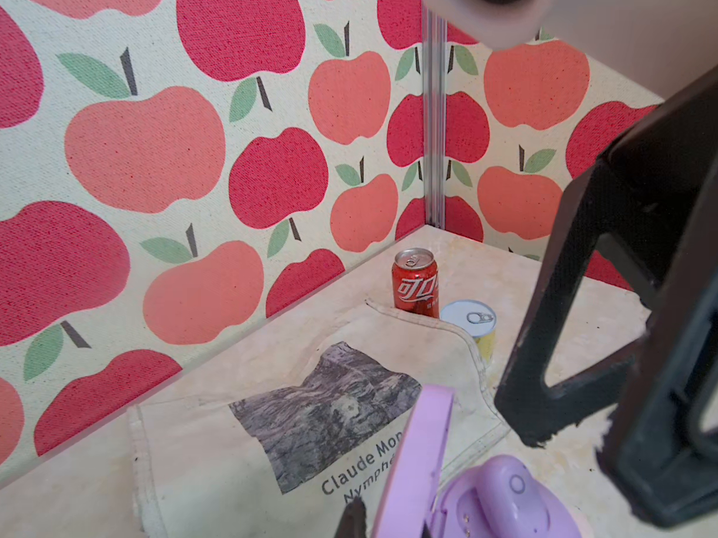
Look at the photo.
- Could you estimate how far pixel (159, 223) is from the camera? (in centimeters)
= 55.4
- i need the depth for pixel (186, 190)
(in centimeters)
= 56.8
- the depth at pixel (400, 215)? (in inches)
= 35.0
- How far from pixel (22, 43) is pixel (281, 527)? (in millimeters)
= 503
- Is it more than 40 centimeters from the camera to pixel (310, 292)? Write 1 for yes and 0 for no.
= 1
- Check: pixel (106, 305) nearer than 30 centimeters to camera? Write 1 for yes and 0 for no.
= 0
